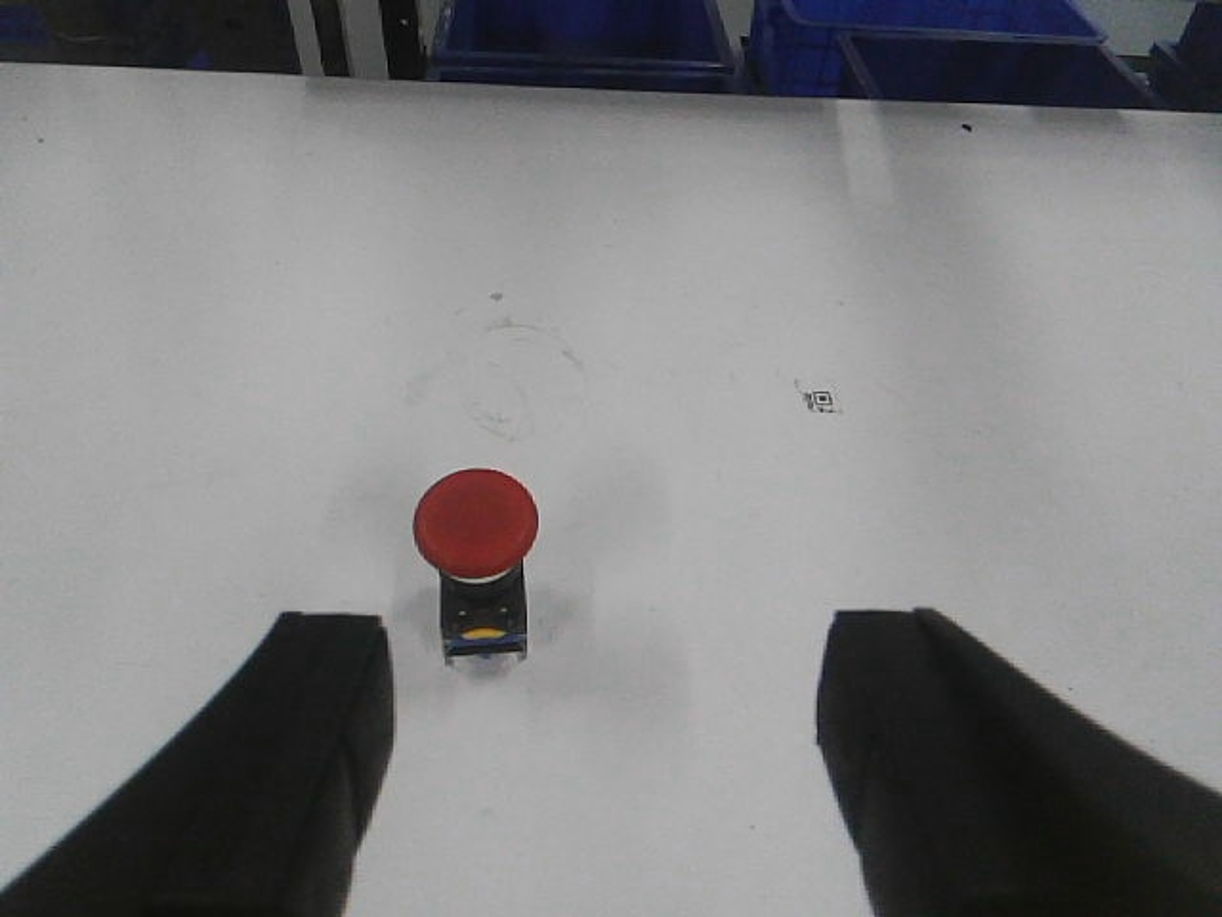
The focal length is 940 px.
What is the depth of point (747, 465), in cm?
40.6
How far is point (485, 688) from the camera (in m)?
0.34
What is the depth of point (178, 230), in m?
0.46
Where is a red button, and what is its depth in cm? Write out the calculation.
Location: (478, 516)
Opposite edges: (415, 523), (537, 523)
Size in pixels = 537 - 415 = 122 px
True size ~ 3.7 cm
Distance from the camera = focal length * true size / size in pixels = 940 * 3.7 / 122 = 28.5 cm
